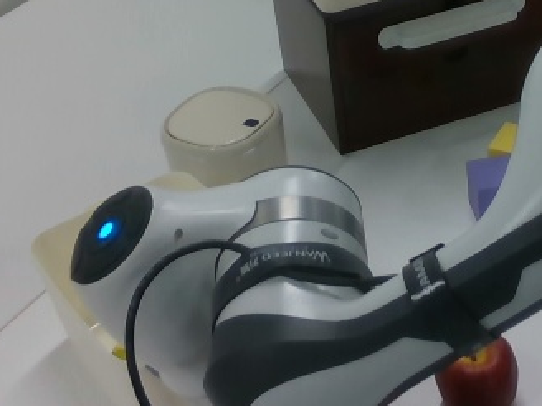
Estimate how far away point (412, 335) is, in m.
0.533
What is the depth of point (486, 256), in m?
0.525
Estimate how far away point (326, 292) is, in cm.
56.3
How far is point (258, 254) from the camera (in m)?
0.585
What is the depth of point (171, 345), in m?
0.624
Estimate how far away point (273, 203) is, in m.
0.612
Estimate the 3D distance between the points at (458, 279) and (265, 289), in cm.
11.3
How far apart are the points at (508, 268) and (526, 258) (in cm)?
1.1
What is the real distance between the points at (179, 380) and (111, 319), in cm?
7.8
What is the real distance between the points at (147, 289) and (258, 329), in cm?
8.9
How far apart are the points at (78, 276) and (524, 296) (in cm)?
26.7
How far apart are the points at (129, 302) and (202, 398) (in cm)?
10.8
